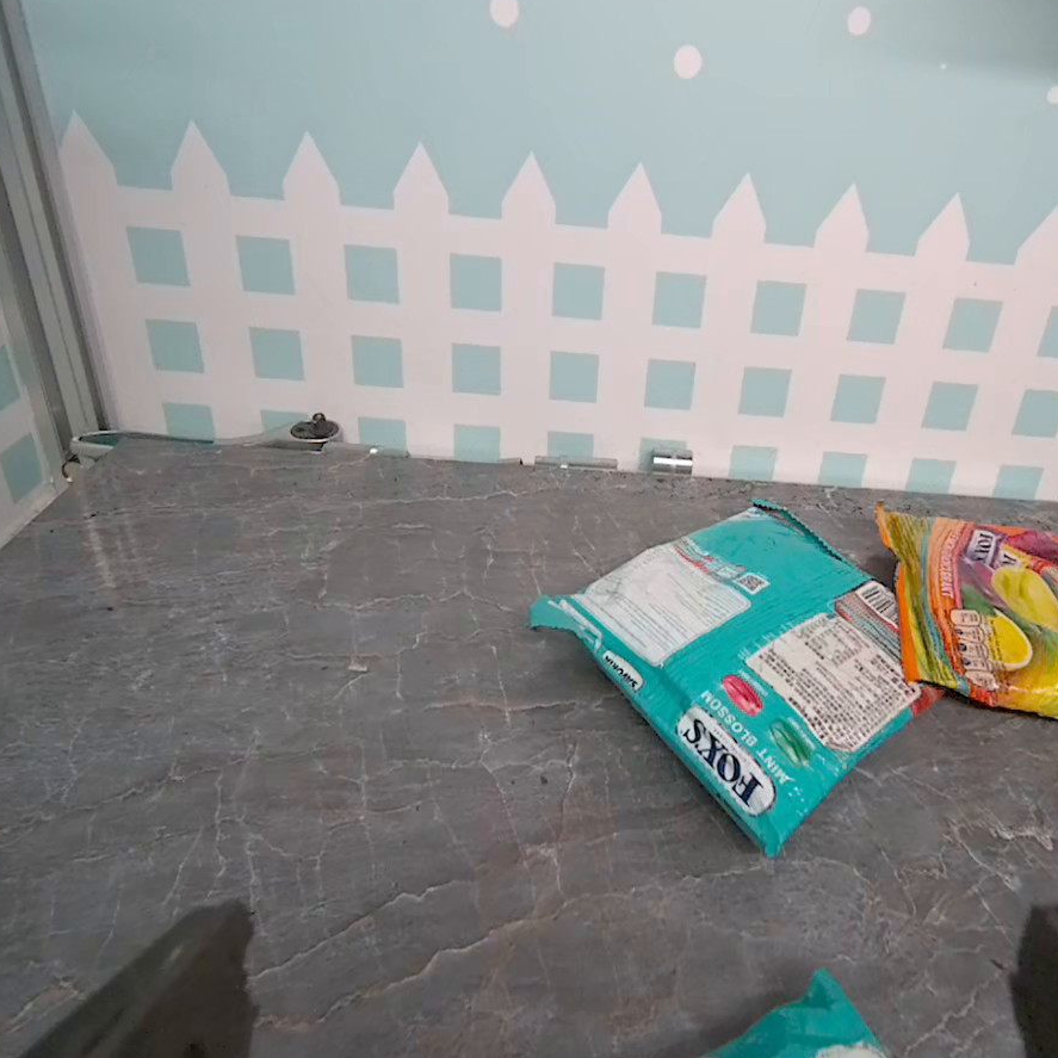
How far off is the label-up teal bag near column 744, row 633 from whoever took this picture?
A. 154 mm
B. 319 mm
B. 319 mm
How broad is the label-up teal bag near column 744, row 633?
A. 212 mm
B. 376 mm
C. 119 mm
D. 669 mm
C. 119 mm
